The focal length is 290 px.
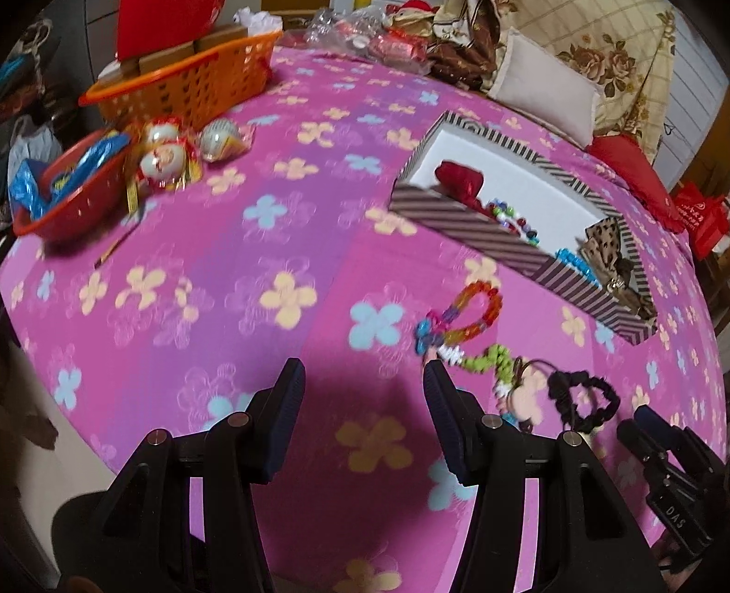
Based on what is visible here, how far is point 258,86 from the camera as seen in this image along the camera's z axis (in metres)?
0.365

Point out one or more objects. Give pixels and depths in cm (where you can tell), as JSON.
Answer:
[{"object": "rainbow bead bracelet", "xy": [473, 311]}, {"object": "orange basket", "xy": [190, 89], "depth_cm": 23.1}, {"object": "red bowl", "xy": [65, 191]}, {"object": "striped box", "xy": [464, 227], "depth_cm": 22.6}, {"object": "black scrunchie", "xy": [582, 396], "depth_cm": 18.0}]

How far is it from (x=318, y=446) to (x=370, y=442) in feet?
0.098

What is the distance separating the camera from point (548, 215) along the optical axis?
0.976 ft

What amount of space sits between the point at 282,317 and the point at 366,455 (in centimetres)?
10.2

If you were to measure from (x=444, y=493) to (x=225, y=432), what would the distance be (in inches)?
5.34

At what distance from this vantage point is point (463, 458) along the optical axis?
6.7 centimetres

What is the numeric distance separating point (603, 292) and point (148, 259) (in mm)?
404

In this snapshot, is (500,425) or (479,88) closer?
(500,425)

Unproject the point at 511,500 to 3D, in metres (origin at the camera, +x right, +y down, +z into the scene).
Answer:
(0.033, 0.046, 0.046)

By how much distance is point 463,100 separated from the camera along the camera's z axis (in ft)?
1.640

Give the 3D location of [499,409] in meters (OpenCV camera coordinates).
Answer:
(0.091, 0.076, 0.168)

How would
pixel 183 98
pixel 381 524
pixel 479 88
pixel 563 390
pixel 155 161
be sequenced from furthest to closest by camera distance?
pixel 479 88 > pixel 183 98 > pixel 155 161 > pixel 563 390 > pixel 381 524

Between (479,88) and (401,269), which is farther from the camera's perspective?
(479,88)

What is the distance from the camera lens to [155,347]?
6.12 inches

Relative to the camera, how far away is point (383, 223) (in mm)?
241

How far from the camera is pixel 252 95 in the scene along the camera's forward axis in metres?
0.367

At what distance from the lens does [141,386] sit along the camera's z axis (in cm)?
14.0
